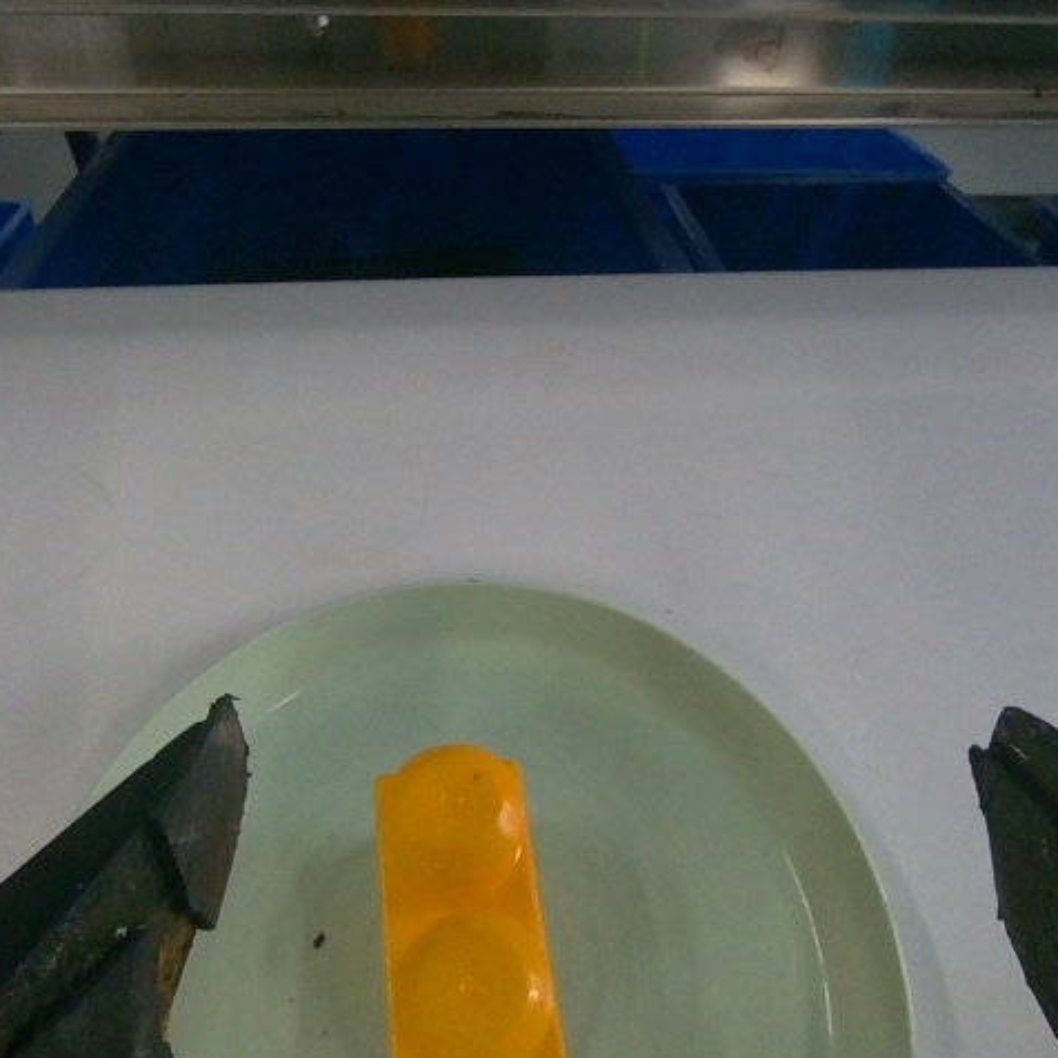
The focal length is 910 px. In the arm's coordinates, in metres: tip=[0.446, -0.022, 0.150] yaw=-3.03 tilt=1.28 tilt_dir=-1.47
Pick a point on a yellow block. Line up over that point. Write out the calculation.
Yellow block: pixel (465, 912)
Where the gripper would land: (569, 979)
Error right in the picture ≈ -0.017 m
Error up in the picture ≈ 0.009 m
Picture right, in the arm's axes = (cos(yaw), sin(yaw)) = (cos(-3.03), sin(-3.03)) = (-0.994, -0.111)
Picture up, in the arm's axes = (-sin(yaw), cos(yaw)) = (0.111, -0.994)
Move = error right × picture right + error up × picture up = -0.017 × (-0.994, -0.111) + 0.009 × (0.111, -0.994) = (0.018, -0.007) m
Target = tip + move = (0.446, -0.022) + (0.018, -0.007) = (0.464, -0.029) m
Length of the move = √(0.018² + (-0.007)²) = 0.019 m
Lined up to begin with (within 0.02 m)? 0.019 < 0.02, so yes
